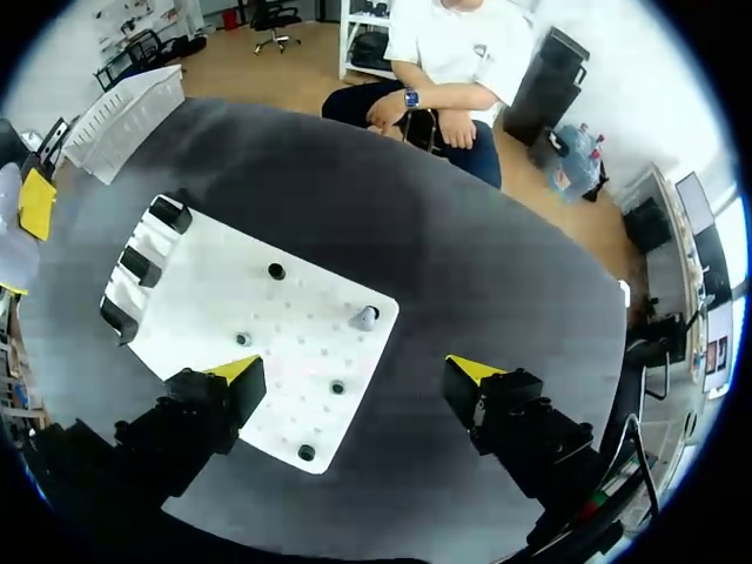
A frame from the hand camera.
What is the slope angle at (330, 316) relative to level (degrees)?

0

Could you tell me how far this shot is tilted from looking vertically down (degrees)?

18

